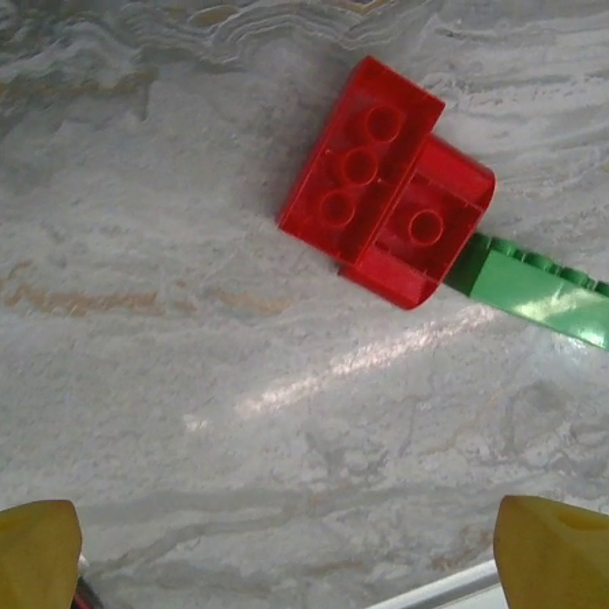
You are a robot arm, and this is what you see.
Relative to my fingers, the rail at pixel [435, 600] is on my right.
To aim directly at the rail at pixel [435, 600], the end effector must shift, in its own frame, down.
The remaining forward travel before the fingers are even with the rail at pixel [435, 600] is 5 inches.
